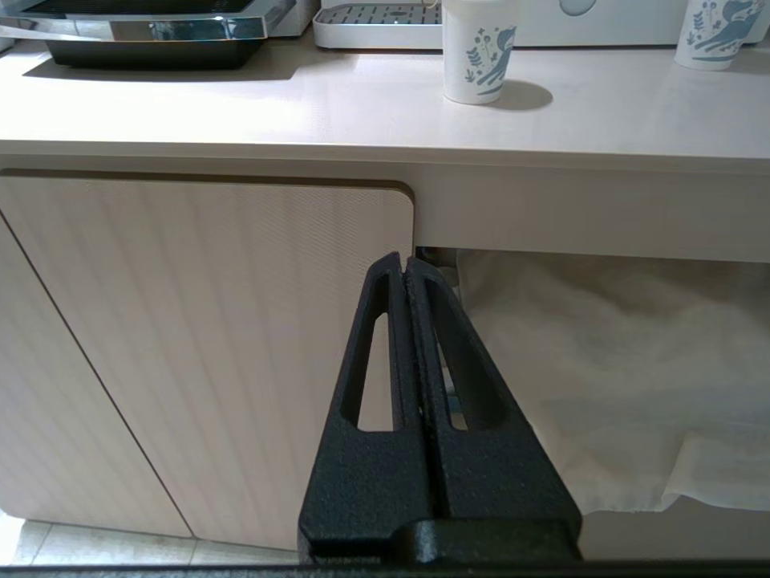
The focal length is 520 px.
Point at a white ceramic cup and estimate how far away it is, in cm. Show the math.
Position in the image: (466, 69)
Endpoints: (443, 52), (511, 52)
Size in the image = 511 - 443 = 68 px
Real size: about 5.8 cm
Distance = focal length * real size / size in the image = 520 * 5.8 / 68 = 44.4 cm
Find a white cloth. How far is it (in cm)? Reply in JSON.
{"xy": [683, 366], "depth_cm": 69.9}
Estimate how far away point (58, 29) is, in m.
0.538
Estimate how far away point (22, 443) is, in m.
0.861
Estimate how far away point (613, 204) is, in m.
0.440
